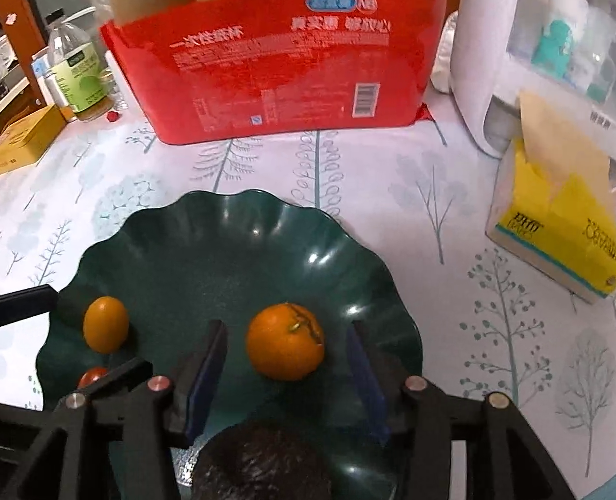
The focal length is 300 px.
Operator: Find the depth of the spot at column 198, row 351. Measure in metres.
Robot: 0.092 m
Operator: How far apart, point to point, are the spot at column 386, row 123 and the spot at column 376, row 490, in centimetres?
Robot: 29.5 cm
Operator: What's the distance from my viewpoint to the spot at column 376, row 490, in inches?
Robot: 4.1 in
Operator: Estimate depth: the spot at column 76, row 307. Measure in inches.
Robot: 6.2 in
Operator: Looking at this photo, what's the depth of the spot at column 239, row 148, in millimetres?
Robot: 261 mm
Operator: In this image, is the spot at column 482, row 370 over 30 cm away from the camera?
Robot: no
